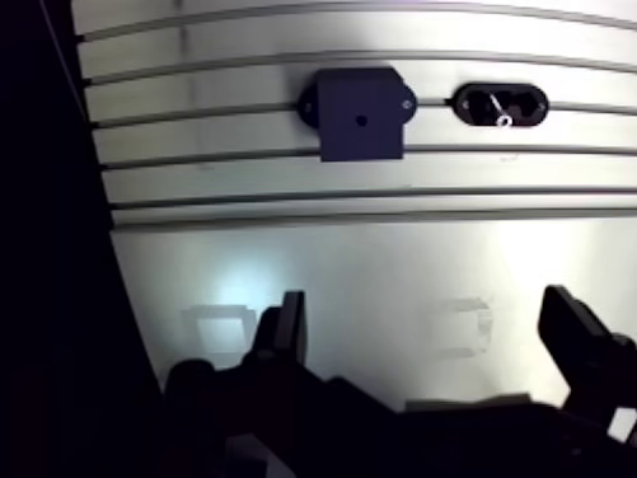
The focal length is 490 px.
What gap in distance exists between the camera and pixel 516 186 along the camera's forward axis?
51.5cm

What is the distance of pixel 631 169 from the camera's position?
1.626 feet

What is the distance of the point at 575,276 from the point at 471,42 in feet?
1.060

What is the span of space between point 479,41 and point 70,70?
43.0cm

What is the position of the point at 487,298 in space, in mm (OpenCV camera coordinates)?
(207, 73, 573)

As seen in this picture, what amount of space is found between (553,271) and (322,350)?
31.2 centimetres

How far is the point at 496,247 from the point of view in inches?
21.23

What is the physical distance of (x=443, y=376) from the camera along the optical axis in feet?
2.093

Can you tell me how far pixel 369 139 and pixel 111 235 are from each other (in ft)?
1.065

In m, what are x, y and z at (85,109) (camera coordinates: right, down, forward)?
(-0.262, -0.145, 0.491)

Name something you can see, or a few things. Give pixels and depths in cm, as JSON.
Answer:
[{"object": "black oval holder", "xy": [501, 106], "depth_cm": 44.8}, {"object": "dark blue box-shaped block", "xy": [360, 112], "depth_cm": 41.4}, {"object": "slotted counter", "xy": [439, 254], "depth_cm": 54.7}, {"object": "slotted table", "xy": [413, 280], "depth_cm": 56.4}]

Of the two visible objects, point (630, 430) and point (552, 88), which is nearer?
point (552, 88)

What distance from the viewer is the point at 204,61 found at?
466 millimetres

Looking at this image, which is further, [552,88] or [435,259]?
[435,259]

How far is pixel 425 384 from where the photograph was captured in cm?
64.6

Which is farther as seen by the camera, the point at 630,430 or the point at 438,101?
the point at 630,430

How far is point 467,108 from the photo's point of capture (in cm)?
46.4

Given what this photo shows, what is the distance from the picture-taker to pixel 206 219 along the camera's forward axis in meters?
0.545
